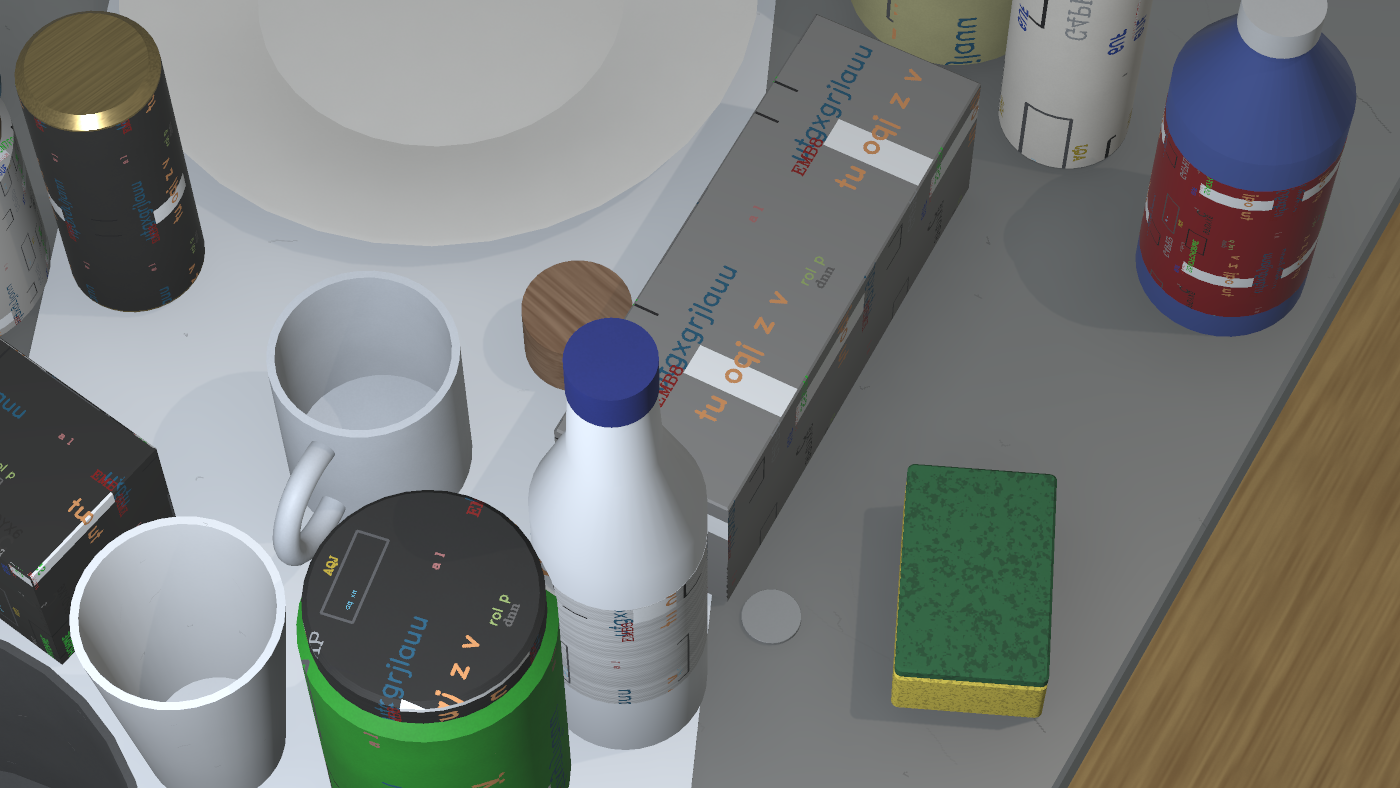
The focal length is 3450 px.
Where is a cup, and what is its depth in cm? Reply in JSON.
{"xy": [186, 644], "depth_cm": 124.6}
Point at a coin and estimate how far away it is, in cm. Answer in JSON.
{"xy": [771, 617], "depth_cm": 128.3}
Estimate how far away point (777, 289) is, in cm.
126.8
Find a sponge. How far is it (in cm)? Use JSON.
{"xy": [975, 591], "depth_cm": 125.3}
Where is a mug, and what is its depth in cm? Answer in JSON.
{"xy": [364, 381], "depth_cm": 133.0}
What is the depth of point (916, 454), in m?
1.320
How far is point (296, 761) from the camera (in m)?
1.255
